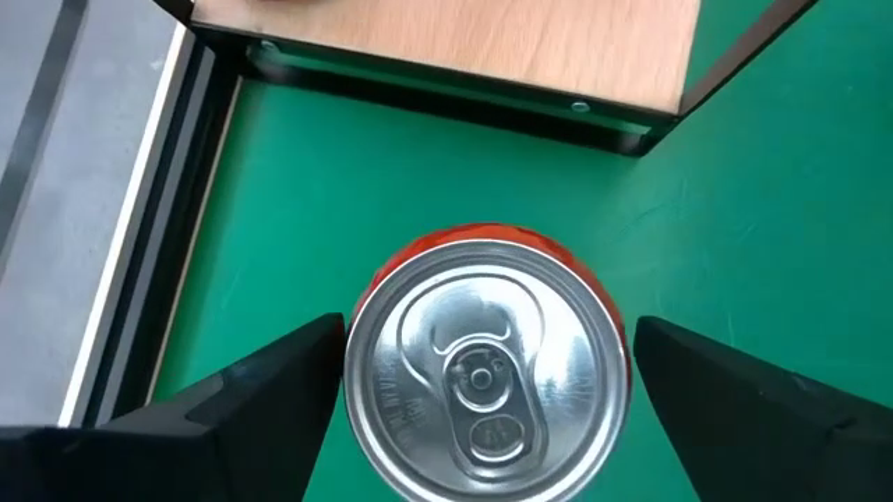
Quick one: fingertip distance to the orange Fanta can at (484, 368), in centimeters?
Roughly 2.5 cm.
